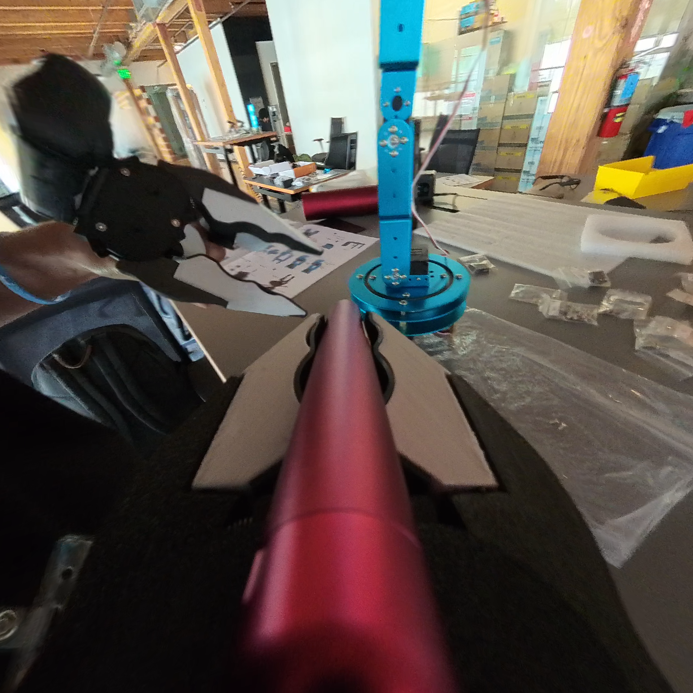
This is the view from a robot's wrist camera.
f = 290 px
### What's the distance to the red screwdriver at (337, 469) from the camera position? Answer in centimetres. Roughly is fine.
5 cm.

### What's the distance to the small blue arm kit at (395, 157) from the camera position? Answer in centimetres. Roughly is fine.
21 cm.

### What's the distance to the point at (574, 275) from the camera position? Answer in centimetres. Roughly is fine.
38 cm.

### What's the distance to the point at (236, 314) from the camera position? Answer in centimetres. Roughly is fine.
43 cm.

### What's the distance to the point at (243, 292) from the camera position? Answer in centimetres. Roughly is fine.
23 cm.

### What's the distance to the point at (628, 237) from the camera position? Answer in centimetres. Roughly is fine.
45 cm.

